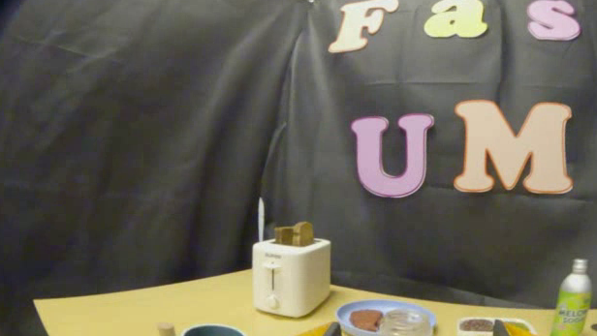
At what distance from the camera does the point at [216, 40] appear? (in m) approx. 1.163 meters
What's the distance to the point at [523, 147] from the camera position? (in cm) approx. 72.6 centimeters
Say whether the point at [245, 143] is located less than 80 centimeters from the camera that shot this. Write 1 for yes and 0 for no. 0
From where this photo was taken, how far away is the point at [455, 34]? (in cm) approx. 99.5 centimeters
